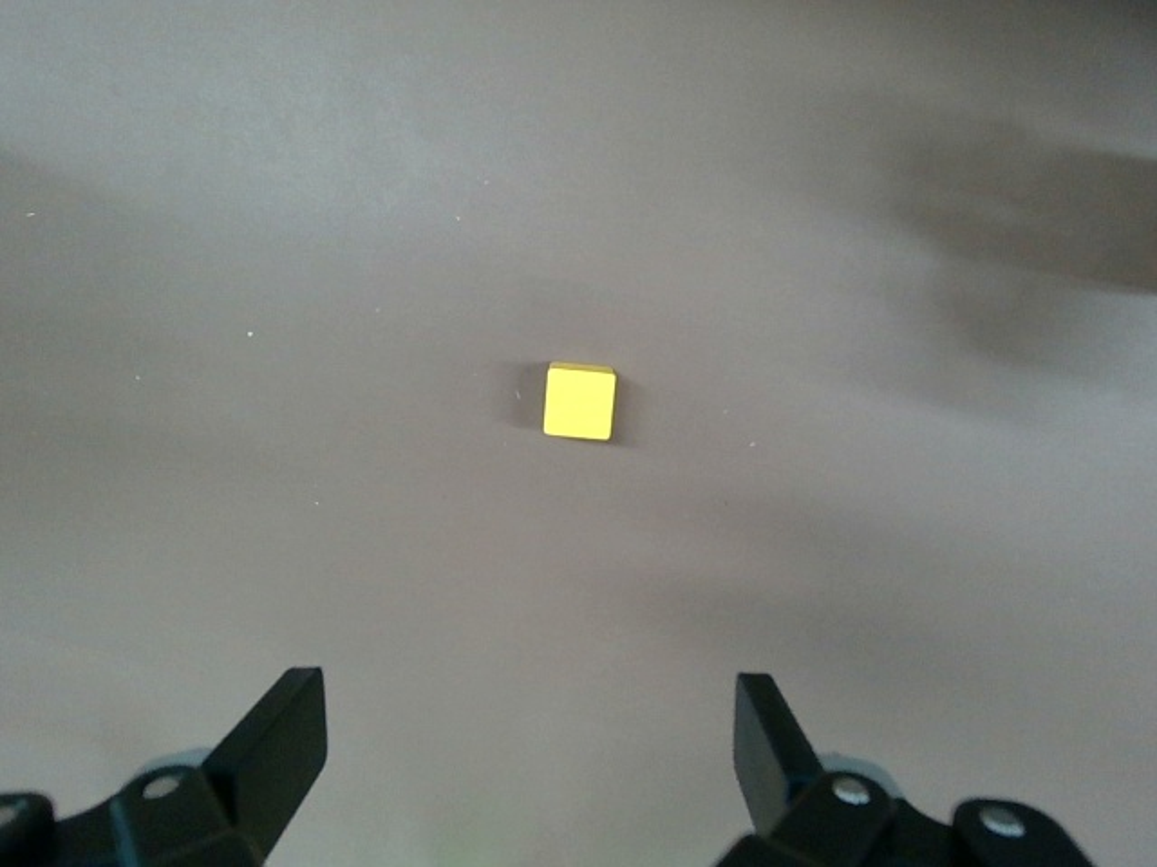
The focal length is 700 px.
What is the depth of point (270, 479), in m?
0.58
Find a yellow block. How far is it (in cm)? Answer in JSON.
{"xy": [581, 389], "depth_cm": 52.8}
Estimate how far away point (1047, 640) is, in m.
0.59
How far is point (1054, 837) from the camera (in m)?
0.09
